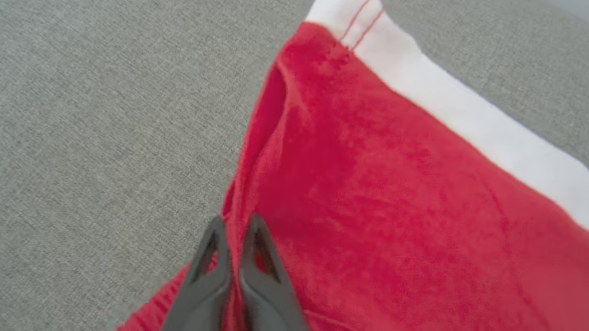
> Guess how far pixel [50, 40] is from the lens. Report lengths in mm. Return JSON.
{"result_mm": 189}
> Say the depth of pixel [60, 326]. Report lengths in mm. Return JSON.
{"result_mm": 138}
> Is pixel [215, 206] less than 100mm from the camera? Return JSON.
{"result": false}
> which one closer to camera, pixel [234, 46] or pixel [96, 299]? Return JSON.
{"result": "pixel [96, 299]"}
> How distant is pixel [234, 46] from pixel [215, 206] in mm? Return JSON.
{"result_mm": 86}
> how far away is pixel [260, 49] from the camera in this shot
Report lengths in mm. Return JSON.
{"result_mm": 199}
